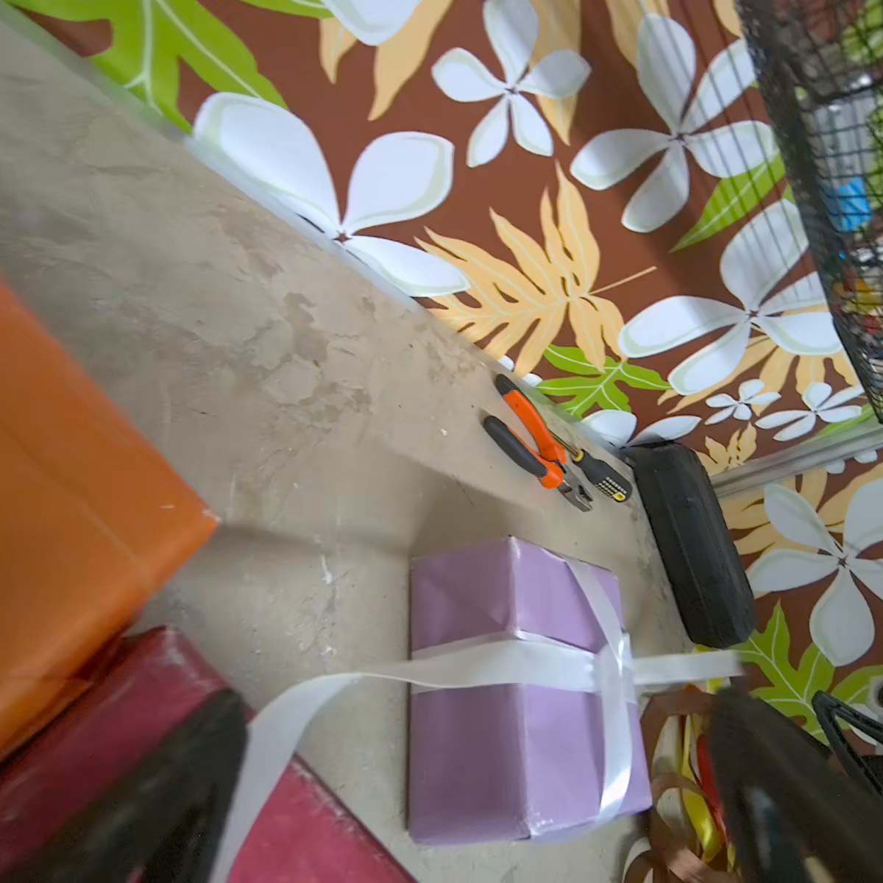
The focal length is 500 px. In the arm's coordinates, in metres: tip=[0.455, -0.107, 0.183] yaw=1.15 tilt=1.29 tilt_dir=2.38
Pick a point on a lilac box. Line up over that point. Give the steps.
Lilac box: at (505, 746)
Where the gripper would land: (143, 780)
Gap right in the picture ≈ 0.128 m
Gap up in the picture ≈ 0.017 m
Picture right, in the arm's axes = (cos(yaw), sin(yaw)) = (cos(1.15), sin(1.15)) = (0.408, 0.913)
Picture up, in the arm's axes = (-sin(yaw), cos(yaw)) = (-0.913, 0.408)
Move = gap right × picture right + gap up × picture up = 0.128 × (0.408, 0.913) + 0.017 × (-0.913, 0.408) = (0.037, 0.124) m
Target = tip + move = (0.455, -0.107) + (0.037, 0.124) = (0.492, 0.017) m
Length of the move = √(0.037² + 0.124²) = 0.129 m
Lined up before the move (within 0.02 m)? 0.129 ≥ 0.02, so no
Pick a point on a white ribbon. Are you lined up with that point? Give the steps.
White ribbon: at (535, 660)
Where the gripper would land: (143, 780)
Gap right in the picture ≈ 0.137 m
Gap up in the picture ≈ 0.052 m
Picture right, in the arm's axes = (cos(yaw), sin(yaw)) = (cos(1.15), sin(1.15)) = (0.408, 0.913)
Picture up, in the arm's axes = (-sin(yaw), cos(yaw)) = (-0.913, 0.408)
Move = gap right × picture right + gap up × picture up = 0.137 × (0.408, 0.913) + 0.052 × (-0.913, 0.408) = (0.008, 0.146) m
Target = tip + move = (0.455, -0.107) + (0.008, 0.146) = (0.463, 0.039) m
Length of the move = √(0.008² + 0.146²) = 0.146 m
Lined up (within 0.02 m)? 0.146 ≥ 0.02, so no
